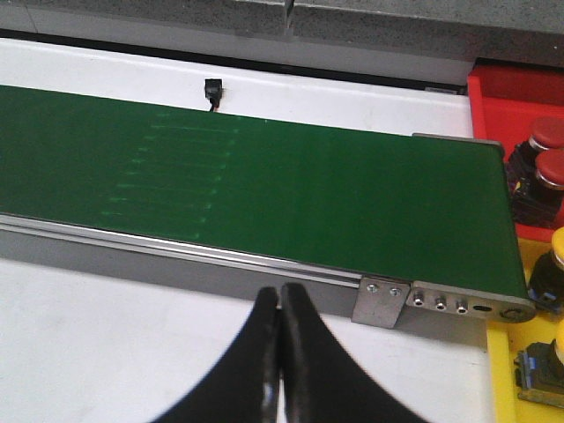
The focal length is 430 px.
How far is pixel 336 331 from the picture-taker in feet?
1.127

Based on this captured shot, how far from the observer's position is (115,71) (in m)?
0.569

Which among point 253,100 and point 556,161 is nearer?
point 556,161

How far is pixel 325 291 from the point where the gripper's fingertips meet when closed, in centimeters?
21.4

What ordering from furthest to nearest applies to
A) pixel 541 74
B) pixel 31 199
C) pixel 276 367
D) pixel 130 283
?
pixel 541 74, pixel 130 283, pixel 31 199, pixel 276 367

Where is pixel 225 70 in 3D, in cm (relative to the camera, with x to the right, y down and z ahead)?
(-7.1, -17.1, 57.0)

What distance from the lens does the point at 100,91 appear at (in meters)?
0.544

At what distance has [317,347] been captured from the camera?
0.083 metres

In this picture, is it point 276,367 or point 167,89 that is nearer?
point 276,367

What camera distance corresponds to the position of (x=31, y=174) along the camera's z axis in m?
0.357

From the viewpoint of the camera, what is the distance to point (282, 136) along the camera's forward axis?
0.386 meters

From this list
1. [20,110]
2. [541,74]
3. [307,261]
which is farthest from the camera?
[541,74]

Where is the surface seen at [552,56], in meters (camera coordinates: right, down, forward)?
(0.290, -0.154, 0.466)

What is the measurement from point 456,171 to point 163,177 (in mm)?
240

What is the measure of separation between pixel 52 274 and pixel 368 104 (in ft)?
1.254

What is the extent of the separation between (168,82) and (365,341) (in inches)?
15.62

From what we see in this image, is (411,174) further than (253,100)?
No

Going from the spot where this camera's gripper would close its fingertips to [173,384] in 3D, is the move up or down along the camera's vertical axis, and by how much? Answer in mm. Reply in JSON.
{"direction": "down", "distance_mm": 101}

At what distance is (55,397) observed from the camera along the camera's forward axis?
311 millimetres

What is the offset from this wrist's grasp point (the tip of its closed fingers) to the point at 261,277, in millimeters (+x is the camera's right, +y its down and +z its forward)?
(-17, 26, 213)

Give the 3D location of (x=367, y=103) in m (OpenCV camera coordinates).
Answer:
(0.107, -0.118, 0.525)

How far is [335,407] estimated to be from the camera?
6.4cm

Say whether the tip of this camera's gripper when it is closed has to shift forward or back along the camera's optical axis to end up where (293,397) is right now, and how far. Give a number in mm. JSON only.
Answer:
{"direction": "back", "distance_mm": 34}

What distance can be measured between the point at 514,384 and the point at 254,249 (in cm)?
20.8

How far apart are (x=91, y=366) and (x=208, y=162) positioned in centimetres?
17.9

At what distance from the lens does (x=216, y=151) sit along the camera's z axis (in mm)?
374
